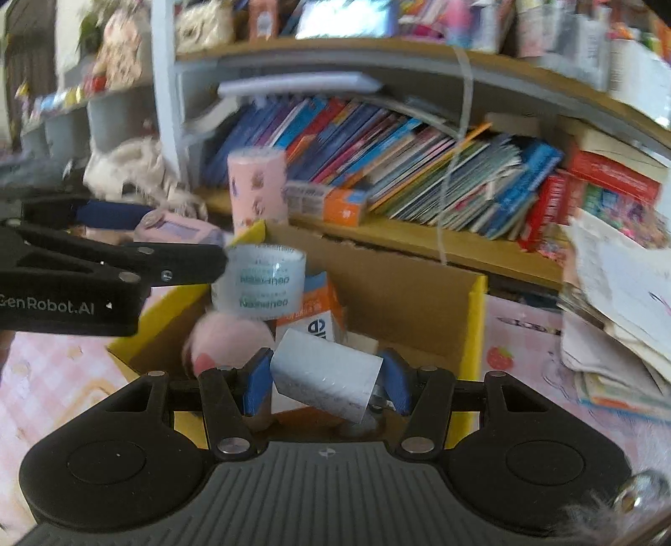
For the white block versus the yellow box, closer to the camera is the white block.
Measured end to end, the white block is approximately 4.2 centimetres.
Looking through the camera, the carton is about 27.4 centimetres away.
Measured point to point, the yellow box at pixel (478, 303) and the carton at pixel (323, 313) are 13.5 centimetres apart.
